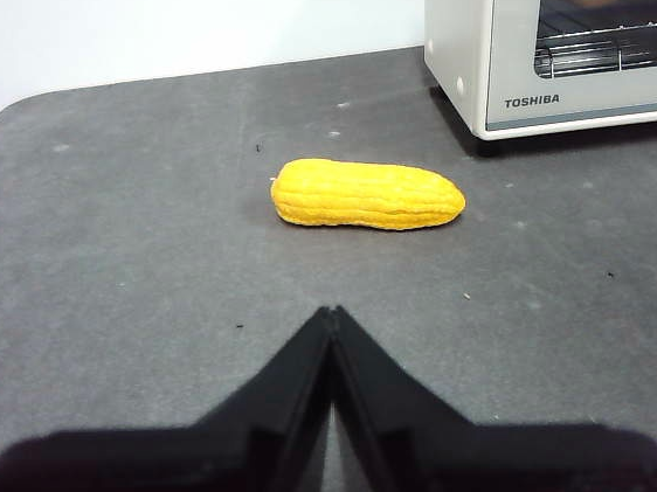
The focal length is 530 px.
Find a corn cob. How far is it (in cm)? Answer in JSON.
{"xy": [367, 194], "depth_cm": 36.0}
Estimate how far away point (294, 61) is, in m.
0.76
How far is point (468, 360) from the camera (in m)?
0.27
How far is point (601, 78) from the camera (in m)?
0.40
